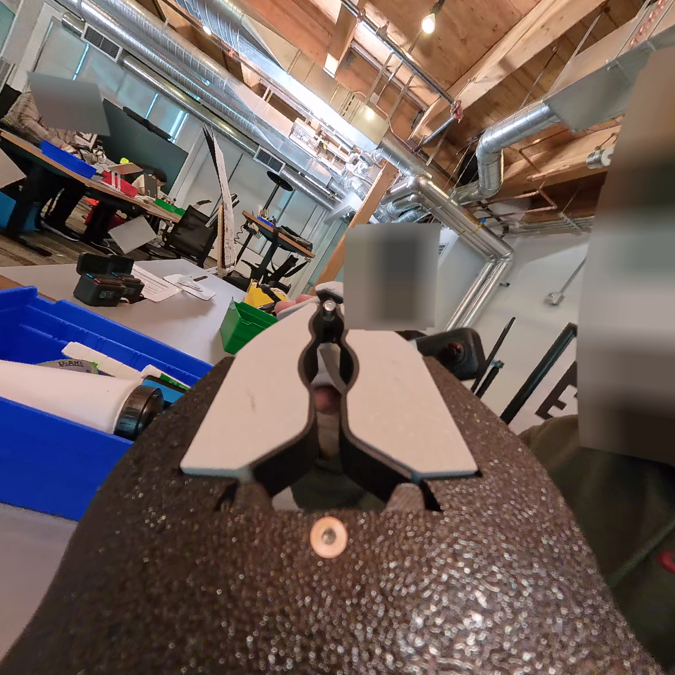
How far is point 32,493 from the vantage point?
0.247 meters

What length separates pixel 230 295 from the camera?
145.1 centimetres

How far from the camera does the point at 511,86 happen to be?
2771 millimetres

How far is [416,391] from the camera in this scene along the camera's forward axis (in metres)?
0.083

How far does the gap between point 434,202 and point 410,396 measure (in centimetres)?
392.5

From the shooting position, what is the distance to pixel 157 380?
34.5 cm

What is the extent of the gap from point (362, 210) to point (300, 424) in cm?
424.3

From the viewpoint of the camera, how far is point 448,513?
2.24 inches

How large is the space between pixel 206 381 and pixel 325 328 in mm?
61

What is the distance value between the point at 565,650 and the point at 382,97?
4.681 metres

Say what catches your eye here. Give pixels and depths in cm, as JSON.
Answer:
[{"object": "grey table", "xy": [175, 315], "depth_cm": 80.8}, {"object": "blue bin", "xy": [32, 450], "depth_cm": 23.2}, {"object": "metal stud", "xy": [328, 306], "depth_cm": 13.1}, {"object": "green bin", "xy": [240, 326], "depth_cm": 75.5}, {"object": "white bottle", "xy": [59, 392], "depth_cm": 24.6}]

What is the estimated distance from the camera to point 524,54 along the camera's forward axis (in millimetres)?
2075

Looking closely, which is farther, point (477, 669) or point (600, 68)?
point (600, 68)

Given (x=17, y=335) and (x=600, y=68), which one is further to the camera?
(x=600, y=68)

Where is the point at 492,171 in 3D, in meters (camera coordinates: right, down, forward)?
(1.439, -1.543, 2.789)

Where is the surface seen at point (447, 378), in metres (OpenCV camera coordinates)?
(0.032, 0.012, 0.087)

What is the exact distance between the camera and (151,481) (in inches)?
2.38

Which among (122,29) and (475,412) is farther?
(122,29)
